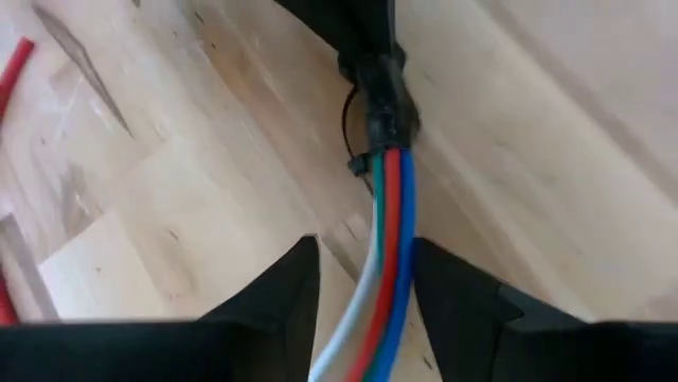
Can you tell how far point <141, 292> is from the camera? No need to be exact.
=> 0.14 metres.
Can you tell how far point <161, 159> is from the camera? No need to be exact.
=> 0.15 metres.
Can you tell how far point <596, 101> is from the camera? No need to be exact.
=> 0.12 metres.
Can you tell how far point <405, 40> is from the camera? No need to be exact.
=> 0.14 metres.
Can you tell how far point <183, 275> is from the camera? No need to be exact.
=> 0.14 metres.
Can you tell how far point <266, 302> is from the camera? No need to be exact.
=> 0.06 metres.
